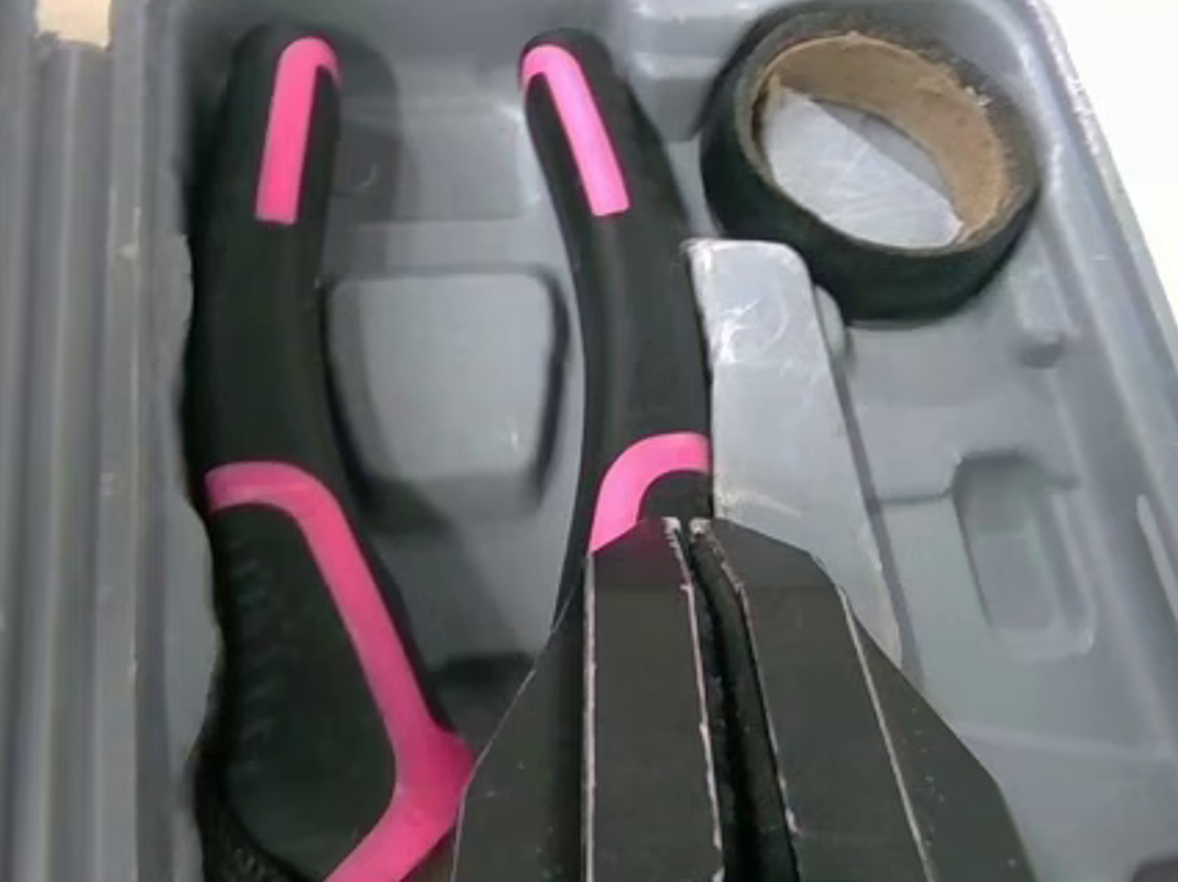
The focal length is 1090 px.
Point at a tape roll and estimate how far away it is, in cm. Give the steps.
Position in the image: (842, 53)
Edge pixels: (728, 67), (1005, 255)
Size in the image = √((1005 − 728)² + (255 − 67)²) = 335 px
Physical size ≈ 4.0 cm
Distance from the camera = focal length × physical size / size in the image = 1090 × 4.0 / 335 = 13.0 cm
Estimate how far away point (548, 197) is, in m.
0.127
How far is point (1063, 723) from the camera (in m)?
0.110
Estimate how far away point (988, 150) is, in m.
0.130
